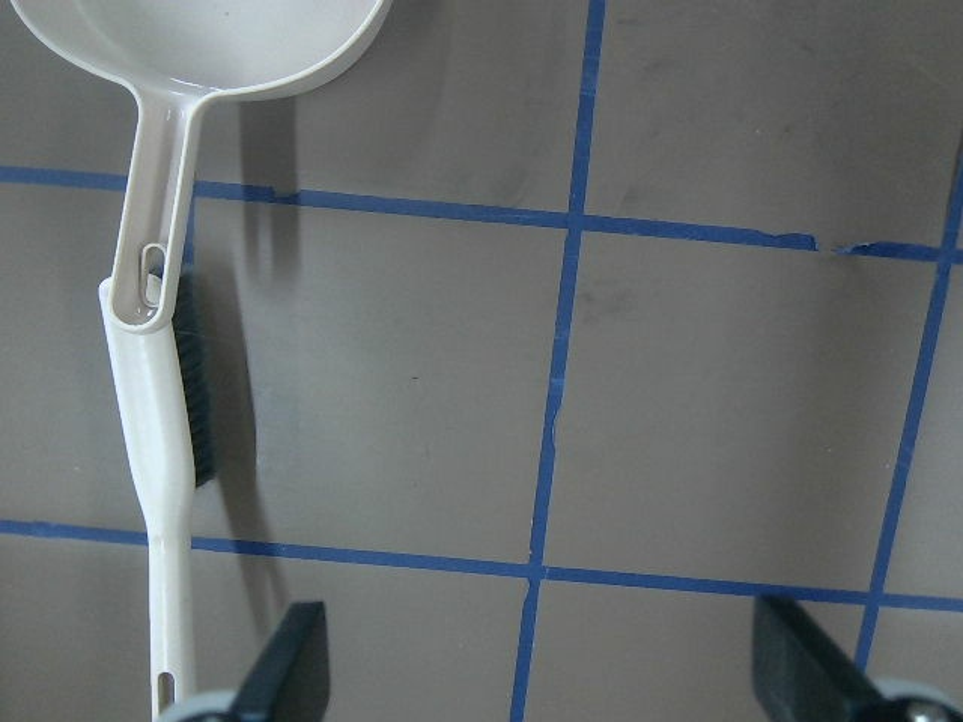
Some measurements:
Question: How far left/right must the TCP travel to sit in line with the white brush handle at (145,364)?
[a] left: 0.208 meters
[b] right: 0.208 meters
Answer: [a] left: 0.208 meters

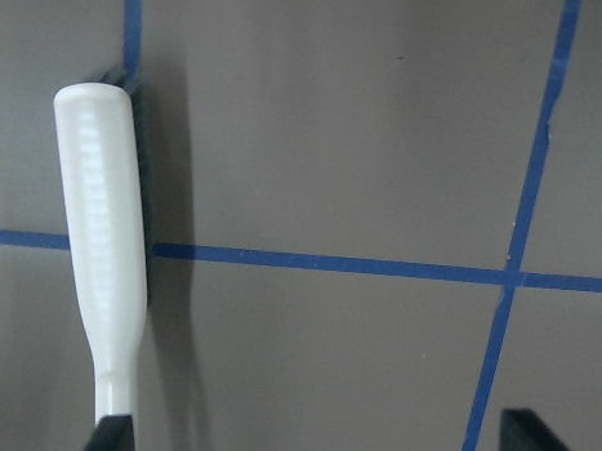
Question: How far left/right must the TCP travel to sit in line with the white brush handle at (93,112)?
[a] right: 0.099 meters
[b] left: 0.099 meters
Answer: [b] left: 0.099 meters

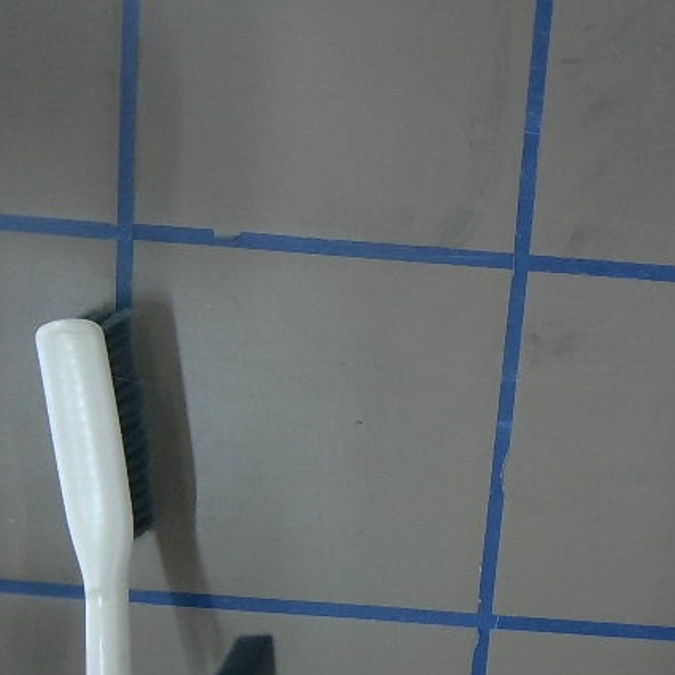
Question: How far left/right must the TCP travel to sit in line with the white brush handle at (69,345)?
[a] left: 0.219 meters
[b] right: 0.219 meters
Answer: [a] left: 0.219 meters

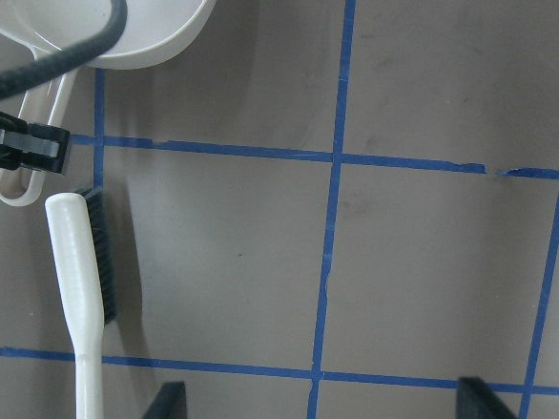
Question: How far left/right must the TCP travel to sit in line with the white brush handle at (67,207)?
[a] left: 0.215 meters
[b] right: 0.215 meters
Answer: [a] left: 0.215 meters

